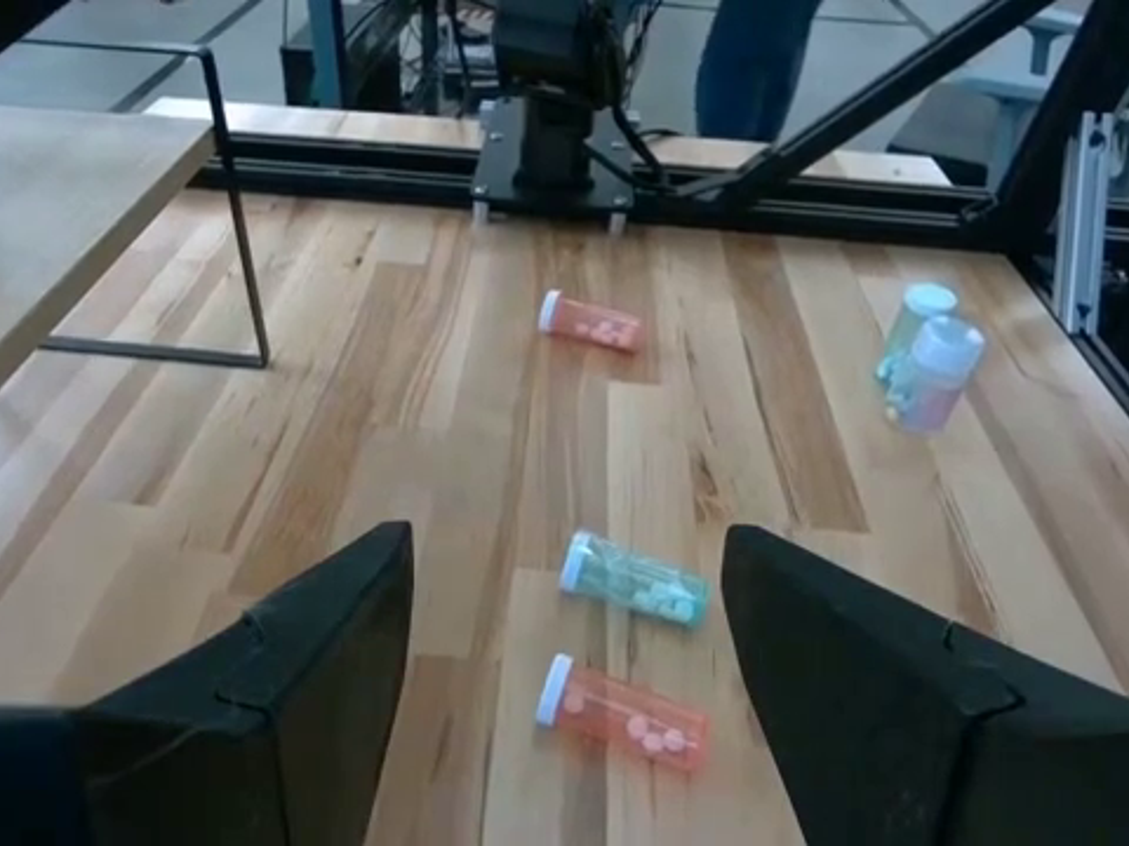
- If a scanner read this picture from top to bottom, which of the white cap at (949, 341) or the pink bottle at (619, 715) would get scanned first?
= the white cap
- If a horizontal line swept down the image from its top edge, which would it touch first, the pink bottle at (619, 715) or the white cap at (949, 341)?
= the white cap
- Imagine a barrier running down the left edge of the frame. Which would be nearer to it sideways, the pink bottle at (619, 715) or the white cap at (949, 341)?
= the pink bottle
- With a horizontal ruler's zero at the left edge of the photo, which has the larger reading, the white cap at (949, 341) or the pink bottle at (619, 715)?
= the white cap
